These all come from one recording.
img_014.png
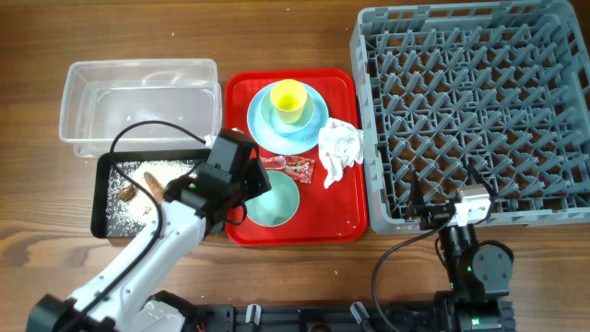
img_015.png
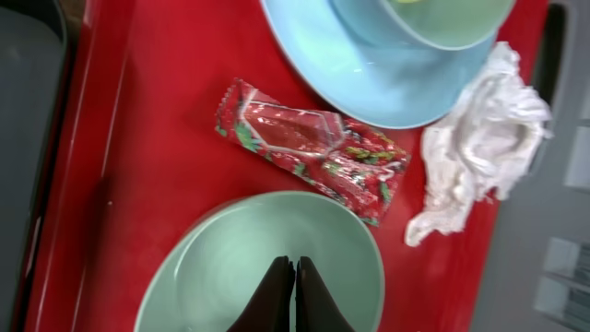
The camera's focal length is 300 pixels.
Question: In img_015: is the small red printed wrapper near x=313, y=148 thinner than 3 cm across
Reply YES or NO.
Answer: NO

